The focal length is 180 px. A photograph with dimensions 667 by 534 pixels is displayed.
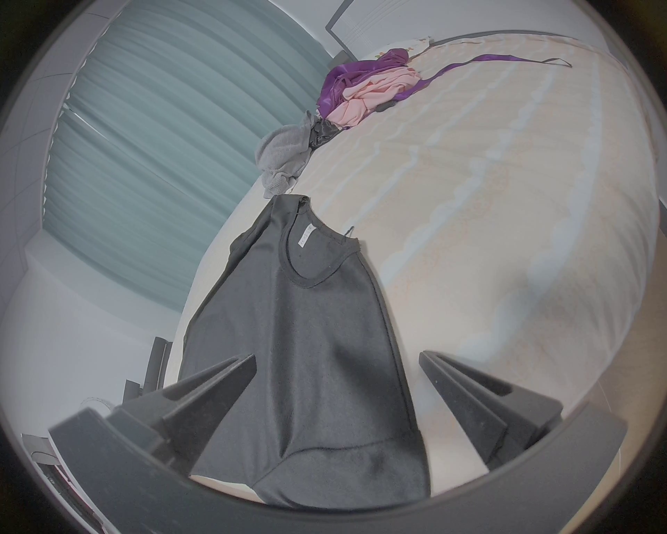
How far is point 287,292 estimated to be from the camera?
193 millimetres

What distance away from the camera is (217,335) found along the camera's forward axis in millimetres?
289

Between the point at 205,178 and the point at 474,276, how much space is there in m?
1.824

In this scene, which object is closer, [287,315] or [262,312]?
[287,315]

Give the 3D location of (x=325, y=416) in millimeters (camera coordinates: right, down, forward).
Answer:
(-5, 97, 96)

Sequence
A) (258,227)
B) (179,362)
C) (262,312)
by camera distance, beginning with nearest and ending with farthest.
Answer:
(262,312)
(258,227)
(179,362)

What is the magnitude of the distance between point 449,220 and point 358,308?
89 mm

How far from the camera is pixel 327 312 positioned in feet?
0.477

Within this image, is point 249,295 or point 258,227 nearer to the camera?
point 249,295

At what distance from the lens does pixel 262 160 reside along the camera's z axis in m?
0.404

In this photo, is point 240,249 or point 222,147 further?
point 222,147

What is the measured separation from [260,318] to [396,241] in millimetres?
179

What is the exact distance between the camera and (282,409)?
120 millimetres

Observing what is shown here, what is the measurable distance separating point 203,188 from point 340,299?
1.774 m

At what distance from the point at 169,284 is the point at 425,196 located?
2629 mm

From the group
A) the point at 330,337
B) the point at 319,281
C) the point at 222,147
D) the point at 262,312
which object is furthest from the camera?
the point at 222,147

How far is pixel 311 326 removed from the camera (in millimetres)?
149

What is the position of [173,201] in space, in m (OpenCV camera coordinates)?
(-1.450, -0.595, 1.247)

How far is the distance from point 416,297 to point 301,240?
167 millimetres

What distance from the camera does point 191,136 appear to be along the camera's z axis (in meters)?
1.009

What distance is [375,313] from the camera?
0.373ft

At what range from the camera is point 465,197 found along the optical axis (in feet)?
0.353

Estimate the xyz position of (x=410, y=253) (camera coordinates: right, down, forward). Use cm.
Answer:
(5.5, -0.9, 12.1)
